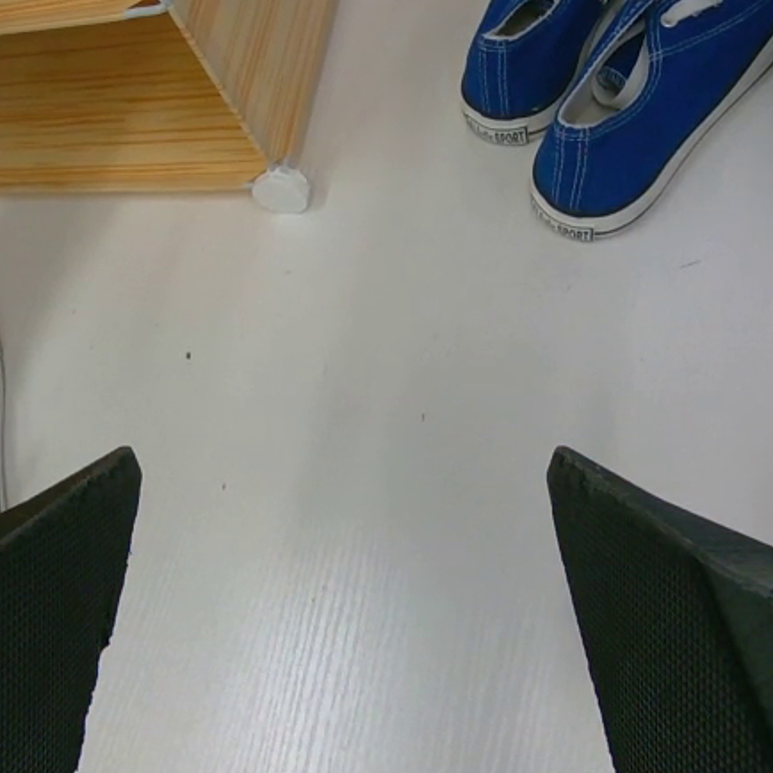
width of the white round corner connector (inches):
1.5
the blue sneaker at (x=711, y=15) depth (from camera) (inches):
14.4
